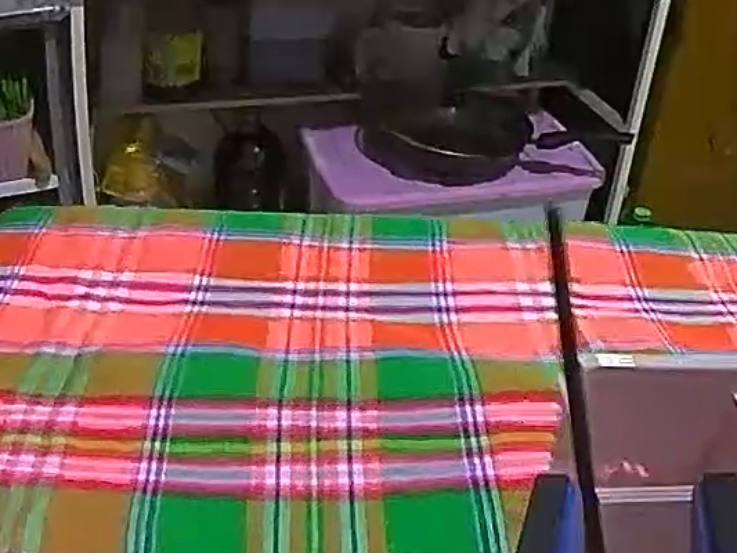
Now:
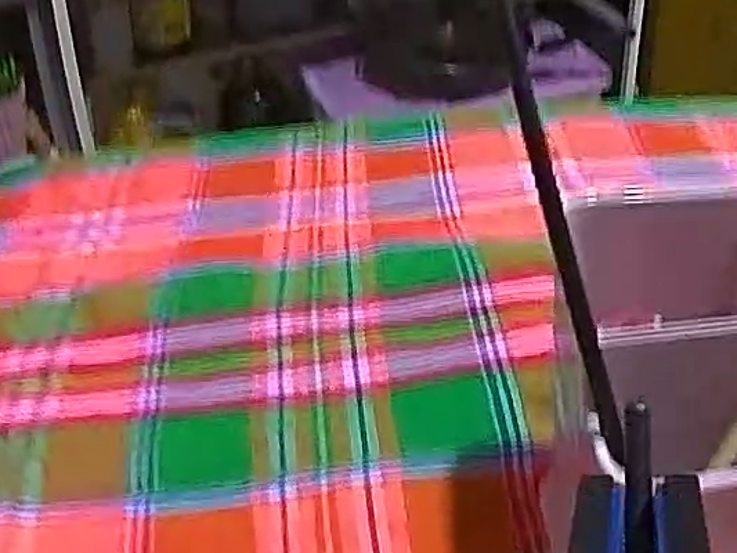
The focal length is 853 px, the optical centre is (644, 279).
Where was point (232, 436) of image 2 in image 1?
[229, 521]
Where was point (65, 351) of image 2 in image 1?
[69, 412]
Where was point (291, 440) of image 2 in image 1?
[284, 533]
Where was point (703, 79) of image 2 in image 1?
[694, 190]
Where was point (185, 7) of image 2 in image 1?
[198, 50]
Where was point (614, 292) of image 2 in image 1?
[607, 449]
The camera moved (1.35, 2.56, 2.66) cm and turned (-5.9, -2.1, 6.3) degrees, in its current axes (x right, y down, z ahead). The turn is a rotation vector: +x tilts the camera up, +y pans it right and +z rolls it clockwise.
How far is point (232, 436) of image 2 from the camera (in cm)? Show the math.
Match in image 1: (229, 521)
Lens distortion: too large to triangulate
Depth ≈ 33.6 cm
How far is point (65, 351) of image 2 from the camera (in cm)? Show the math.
Match in image 1: (69, 412)
Lens distortion: too large to triangulate
Depth ≈ 35.5 cm
